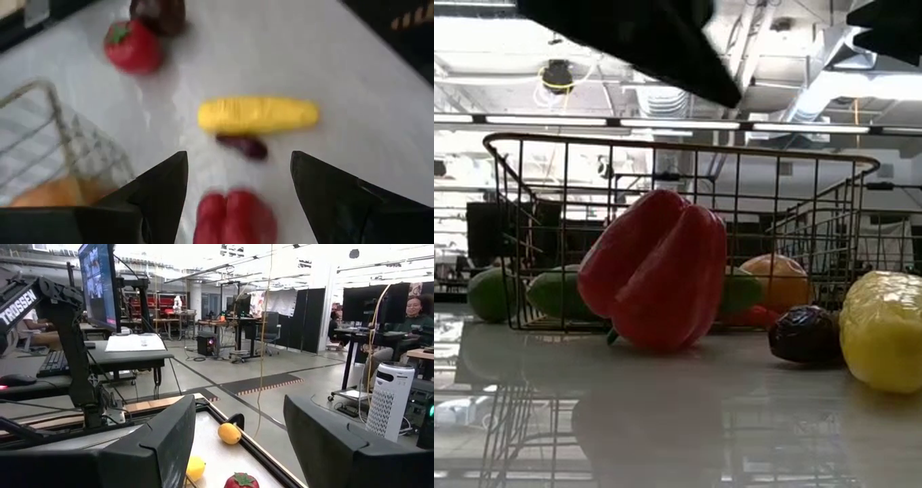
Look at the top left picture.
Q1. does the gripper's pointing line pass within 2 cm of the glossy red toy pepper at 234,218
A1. Nope

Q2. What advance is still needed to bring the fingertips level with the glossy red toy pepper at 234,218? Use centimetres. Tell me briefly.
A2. Something like 1.6 cm.

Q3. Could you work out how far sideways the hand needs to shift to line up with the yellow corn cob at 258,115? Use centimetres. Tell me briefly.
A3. 2.6 cm to the right, approximately.

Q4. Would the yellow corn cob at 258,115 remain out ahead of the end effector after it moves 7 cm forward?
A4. Yep

